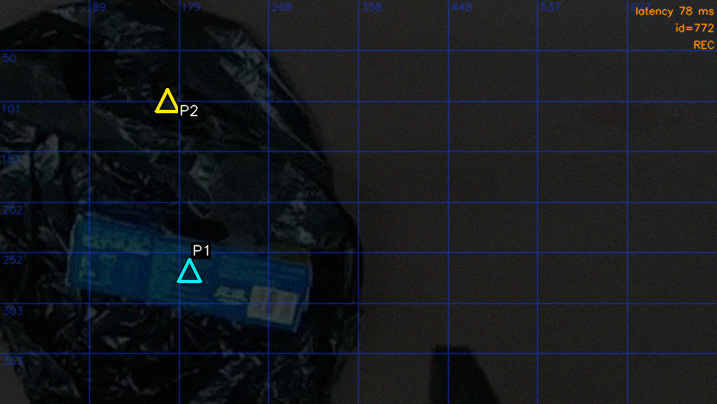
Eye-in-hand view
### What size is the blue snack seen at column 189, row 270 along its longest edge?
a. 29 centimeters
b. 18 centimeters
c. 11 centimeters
b. 18 centimeters

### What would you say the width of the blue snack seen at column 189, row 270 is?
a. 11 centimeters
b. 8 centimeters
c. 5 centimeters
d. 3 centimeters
c. 5 centimeters

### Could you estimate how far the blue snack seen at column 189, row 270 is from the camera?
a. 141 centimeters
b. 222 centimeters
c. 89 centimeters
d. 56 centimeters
d. 56 centimeters

